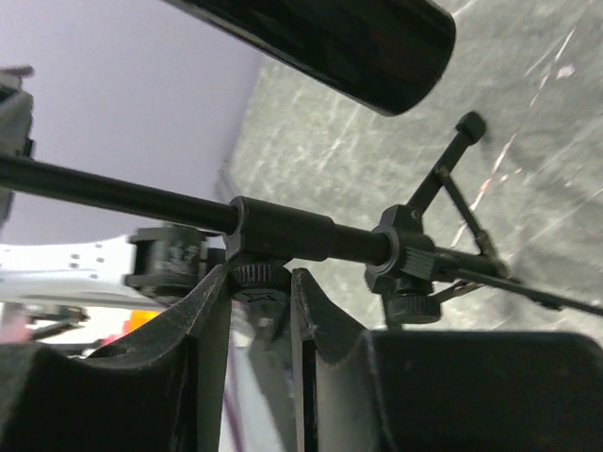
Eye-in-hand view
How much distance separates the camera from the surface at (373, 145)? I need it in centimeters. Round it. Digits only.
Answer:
35
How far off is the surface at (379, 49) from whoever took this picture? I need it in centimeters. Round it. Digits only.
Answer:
12
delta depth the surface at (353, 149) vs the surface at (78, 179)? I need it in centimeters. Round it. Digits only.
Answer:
25
